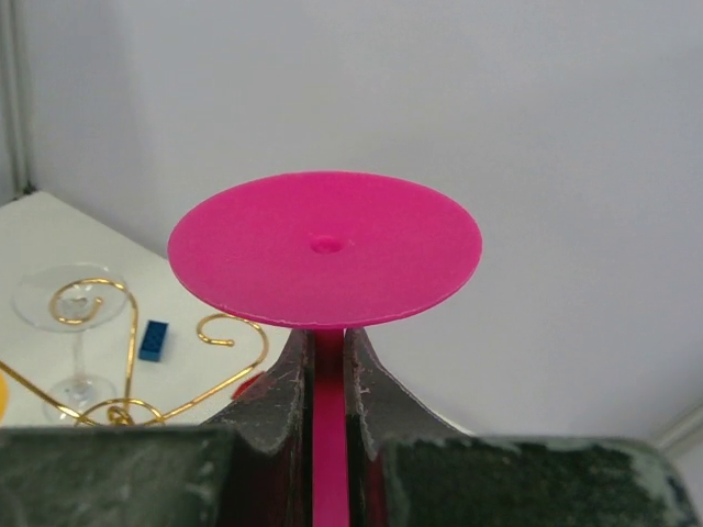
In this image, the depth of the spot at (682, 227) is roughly 56.6 cm.
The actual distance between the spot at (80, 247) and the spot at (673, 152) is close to 90.5 cm.
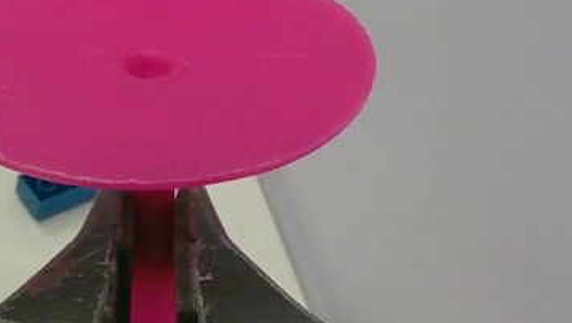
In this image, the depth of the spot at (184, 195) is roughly 13.0 cm.
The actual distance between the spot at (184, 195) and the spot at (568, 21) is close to 28.3 cm.
